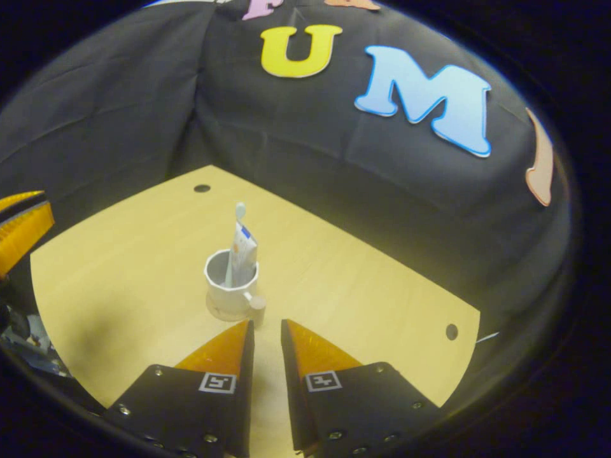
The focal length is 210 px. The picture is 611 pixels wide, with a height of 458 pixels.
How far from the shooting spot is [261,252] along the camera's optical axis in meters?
0.440

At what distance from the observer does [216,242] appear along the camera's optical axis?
42.7cm

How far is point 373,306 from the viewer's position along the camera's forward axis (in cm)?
39.0

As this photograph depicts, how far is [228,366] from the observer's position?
73 millimetres

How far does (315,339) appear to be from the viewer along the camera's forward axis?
112 mm

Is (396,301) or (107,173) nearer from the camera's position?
(396,301)

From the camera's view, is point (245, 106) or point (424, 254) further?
point (245, 106)

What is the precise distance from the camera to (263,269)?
40.5cm

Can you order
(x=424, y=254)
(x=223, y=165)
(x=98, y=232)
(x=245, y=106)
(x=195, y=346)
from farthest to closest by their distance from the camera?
1. (x=223, y=165)
2. (x=245, y=106)
3. (x=424, y=254)
4. (x=98, y=232)
5. (x=195, y=346)

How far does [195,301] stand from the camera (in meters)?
0.306

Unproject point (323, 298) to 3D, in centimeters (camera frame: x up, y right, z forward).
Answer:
(-15.5, 4.1, 38.6)

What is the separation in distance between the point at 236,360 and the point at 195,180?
0.692 metres

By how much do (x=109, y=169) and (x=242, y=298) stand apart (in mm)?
1042

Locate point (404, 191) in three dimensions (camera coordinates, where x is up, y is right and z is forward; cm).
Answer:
(11.0, 26.5, 48.7)

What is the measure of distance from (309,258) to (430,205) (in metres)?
0.354

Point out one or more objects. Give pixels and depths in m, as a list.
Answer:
- coaster (223, 313): 0.290 m
- desk (126, 287): 0.265 m

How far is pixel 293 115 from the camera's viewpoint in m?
0.549

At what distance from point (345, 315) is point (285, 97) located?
701mm
